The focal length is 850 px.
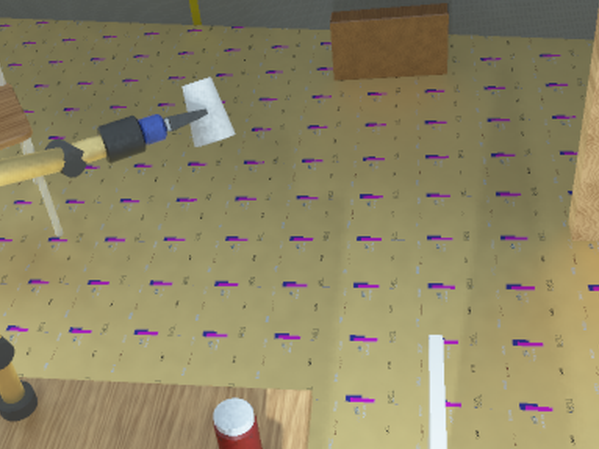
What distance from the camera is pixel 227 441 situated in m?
1.241

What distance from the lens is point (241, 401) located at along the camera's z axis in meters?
1.263

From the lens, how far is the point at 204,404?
1440 millimetres

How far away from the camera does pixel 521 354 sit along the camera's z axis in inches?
97.59

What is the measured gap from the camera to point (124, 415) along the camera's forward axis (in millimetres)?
1433

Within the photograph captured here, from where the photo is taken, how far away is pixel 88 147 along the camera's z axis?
1456mm
